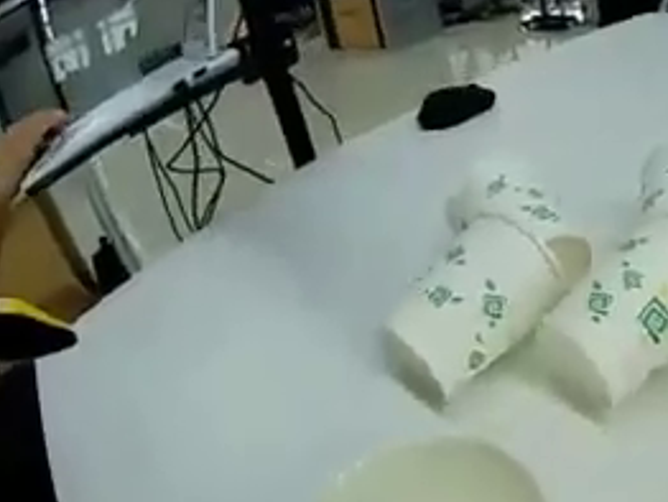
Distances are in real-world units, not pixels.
### Quick check: how far is the spot at pixel (562, 21) from the spot at pixel (427, 192)? A rough figure will do.
~4149 millimeters

### Which one is farther, camera-wise: the spot at pixel (427, 192) or the spot at pixel (266, 500)?
That's the spot at pixel (427, 192).

### what depth is the spot at pixel (562, 21) at
A rough figure will do.
3797 millimeters or so.

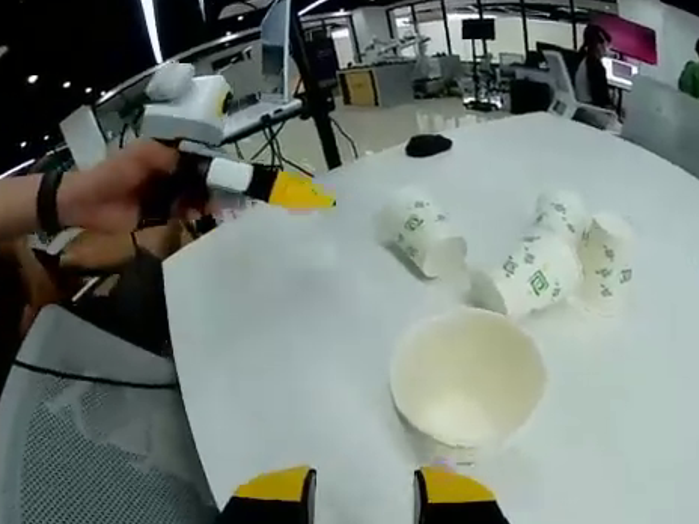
### Quick check: how far is the spot at pixel (464, 304) from the spot at pixel (482, 142)? A rough figure will do.
~506 millimeters

### Which one is farther, camera-wise: the spot at pixel (482, 142) or the spot at pixel (613, 339)?
That's the spot at pixel (482, 142).

### what depth is the spot at pixel (291, 393) at
A rough figure will do.
243 millimeters or so.

